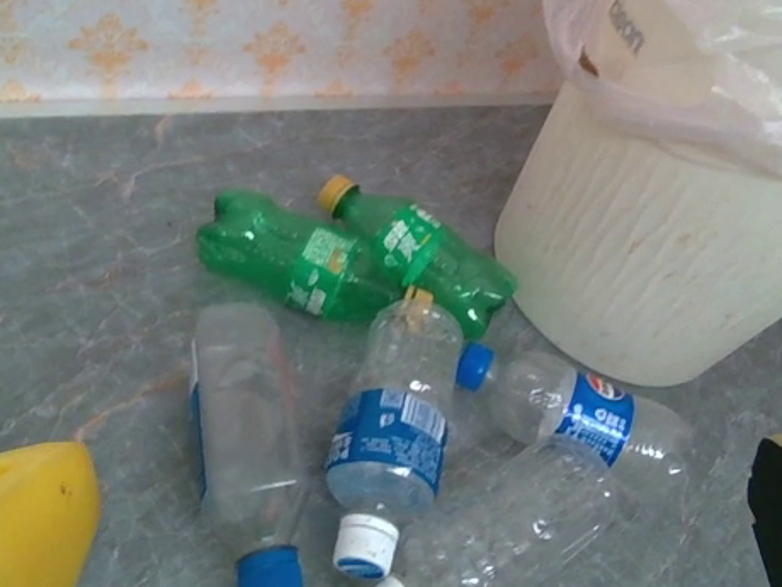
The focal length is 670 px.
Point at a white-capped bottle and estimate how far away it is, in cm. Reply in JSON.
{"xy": [386, 458], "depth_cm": 35.0}
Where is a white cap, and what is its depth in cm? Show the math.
Location: (368, 538)
Edges: (357, 577), (372, 516)
Apparent size = sqrt((372 - 357)**2 + (577 - 516)**2) = 63 px
Physical size ~ 3.2 cm
Distance from the camera = focal length * physical size / apparent size = 670 * 3.2 / 63 = 34.0 cm
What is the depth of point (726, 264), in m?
0.408
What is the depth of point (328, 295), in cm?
43.7
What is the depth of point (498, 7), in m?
0.695
